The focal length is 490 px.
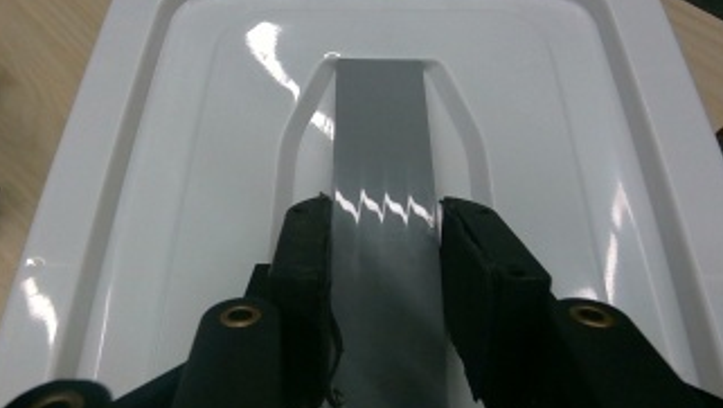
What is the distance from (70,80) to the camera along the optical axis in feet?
0.99

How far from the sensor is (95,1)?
12.97 inches

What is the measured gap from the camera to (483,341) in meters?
0.08

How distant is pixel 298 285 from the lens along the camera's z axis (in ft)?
0.24

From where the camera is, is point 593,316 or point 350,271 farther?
point 350,271

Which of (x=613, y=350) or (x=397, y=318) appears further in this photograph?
(x=397, y=318)

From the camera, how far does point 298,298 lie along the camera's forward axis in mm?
75

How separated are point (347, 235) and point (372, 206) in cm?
1.1

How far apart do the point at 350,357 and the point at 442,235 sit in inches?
1.23

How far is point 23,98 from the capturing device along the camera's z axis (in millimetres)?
294

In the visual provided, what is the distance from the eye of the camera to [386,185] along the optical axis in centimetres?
12.1

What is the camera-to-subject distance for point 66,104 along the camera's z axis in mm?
293

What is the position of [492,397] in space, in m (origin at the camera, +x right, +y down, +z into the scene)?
(0.021, 0.031, 0.079)

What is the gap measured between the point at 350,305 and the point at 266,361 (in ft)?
0.13

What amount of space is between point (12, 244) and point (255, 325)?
254 mm

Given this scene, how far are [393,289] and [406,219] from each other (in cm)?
2.0

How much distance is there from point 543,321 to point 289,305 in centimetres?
3.8

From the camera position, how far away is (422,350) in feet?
0.31

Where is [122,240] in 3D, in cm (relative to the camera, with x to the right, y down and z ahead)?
(-6.4, 1.0, 12.7)

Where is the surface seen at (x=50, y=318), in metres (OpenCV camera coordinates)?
(-0.064, 0.024, 0.098)
